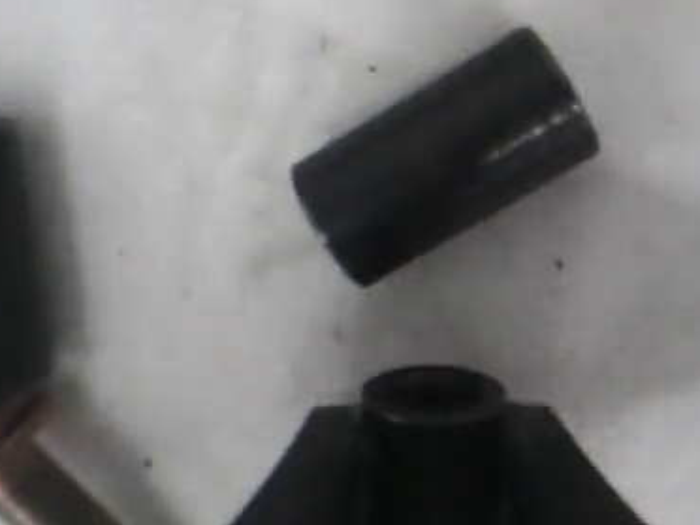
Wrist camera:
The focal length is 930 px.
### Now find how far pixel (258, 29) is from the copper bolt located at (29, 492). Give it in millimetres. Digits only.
73

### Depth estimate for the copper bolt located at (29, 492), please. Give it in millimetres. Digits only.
137

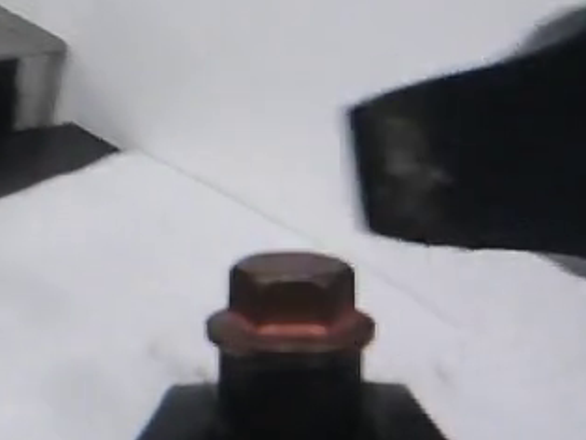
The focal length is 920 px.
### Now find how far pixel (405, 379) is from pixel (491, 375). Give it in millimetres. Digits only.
77

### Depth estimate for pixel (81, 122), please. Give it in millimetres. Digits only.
810

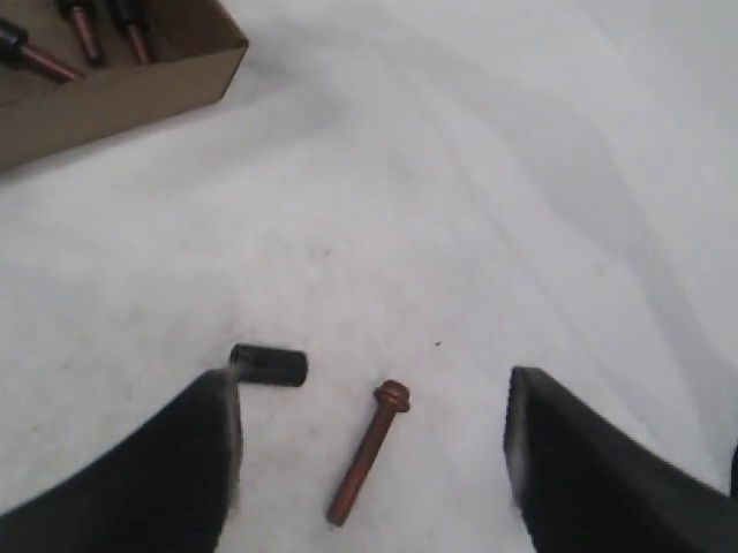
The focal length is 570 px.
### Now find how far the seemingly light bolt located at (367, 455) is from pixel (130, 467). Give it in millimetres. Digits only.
194

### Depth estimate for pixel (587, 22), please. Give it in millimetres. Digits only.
539

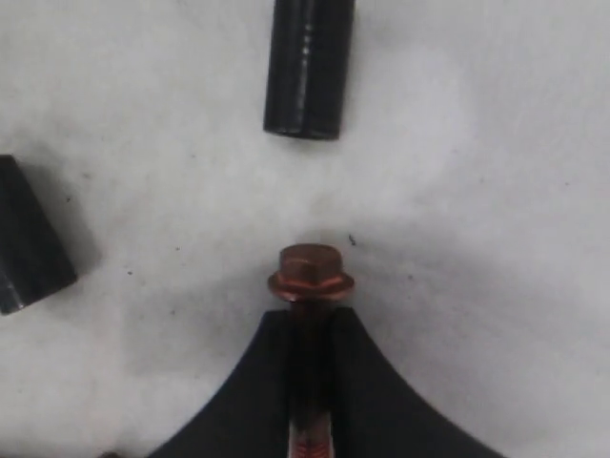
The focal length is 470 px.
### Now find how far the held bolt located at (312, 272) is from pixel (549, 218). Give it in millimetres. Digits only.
62

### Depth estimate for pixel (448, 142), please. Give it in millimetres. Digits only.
114

